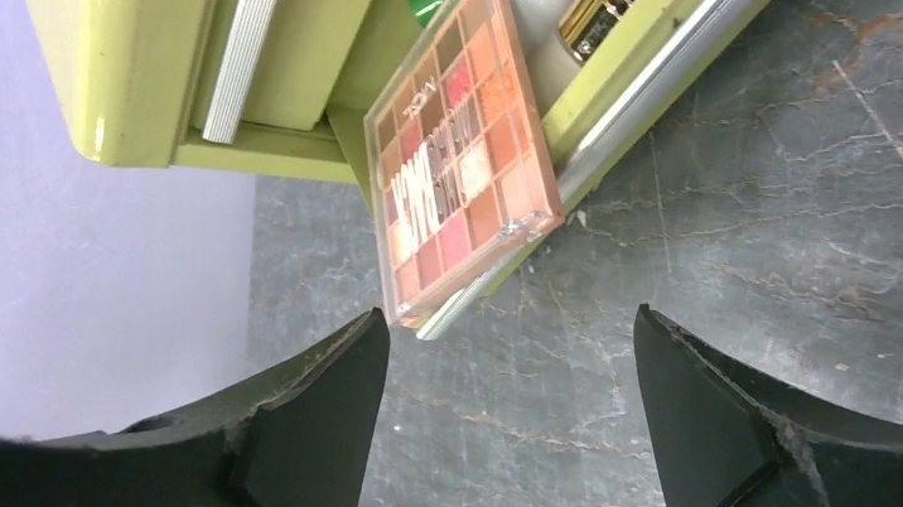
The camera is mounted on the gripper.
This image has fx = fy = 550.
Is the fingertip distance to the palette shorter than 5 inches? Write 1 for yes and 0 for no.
1

